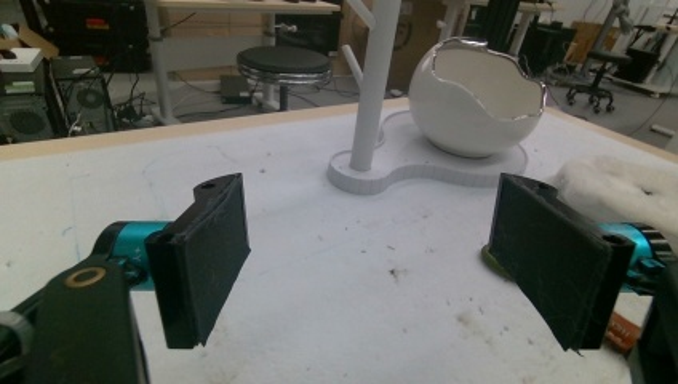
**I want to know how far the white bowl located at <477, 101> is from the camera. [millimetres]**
Approximately 308 millimetres.

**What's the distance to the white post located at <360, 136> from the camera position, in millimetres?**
It's roughly 303 millimetres from the lens.

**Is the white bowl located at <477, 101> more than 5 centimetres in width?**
yes

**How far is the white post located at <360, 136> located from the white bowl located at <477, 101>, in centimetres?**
Estimated: 10.9 centimetres.

